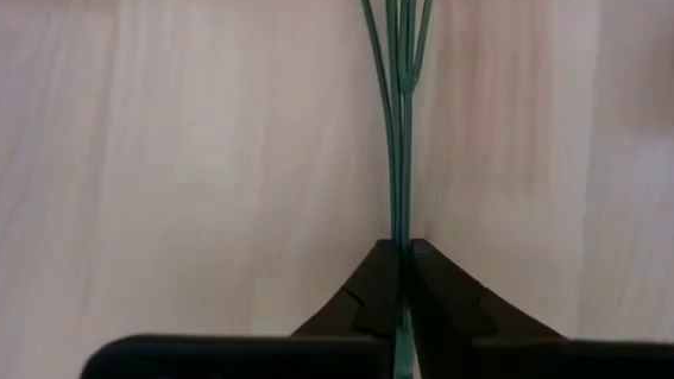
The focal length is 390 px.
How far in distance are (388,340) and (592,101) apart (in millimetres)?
90

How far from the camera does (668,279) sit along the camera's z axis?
10.1cm

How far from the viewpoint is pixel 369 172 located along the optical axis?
4.09 inches

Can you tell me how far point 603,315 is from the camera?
102 millimetres

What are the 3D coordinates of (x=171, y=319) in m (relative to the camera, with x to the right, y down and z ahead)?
(-0.045, 0.035, 0.105)

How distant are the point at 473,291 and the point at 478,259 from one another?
0.112ft

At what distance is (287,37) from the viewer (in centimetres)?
10.5

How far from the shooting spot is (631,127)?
4.01 inches

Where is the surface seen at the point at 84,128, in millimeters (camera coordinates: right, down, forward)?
(-68, -16, 107)

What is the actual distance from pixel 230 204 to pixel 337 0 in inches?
2.46

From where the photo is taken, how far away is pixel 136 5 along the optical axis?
0.11 metres

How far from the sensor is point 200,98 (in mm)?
106

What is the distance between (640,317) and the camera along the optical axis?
102mm

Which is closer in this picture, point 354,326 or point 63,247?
point 354,326

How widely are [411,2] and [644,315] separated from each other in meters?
0.11

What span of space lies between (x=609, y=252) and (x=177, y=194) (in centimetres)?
11.9

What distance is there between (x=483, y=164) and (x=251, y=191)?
0.06m

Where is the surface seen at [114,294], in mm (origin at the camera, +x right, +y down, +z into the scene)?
(-60, 28, 106)

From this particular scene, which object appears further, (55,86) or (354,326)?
(55,86)

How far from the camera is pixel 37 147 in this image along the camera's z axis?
0.11 m

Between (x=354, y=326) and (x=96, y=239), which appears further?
(x=96, y=239)
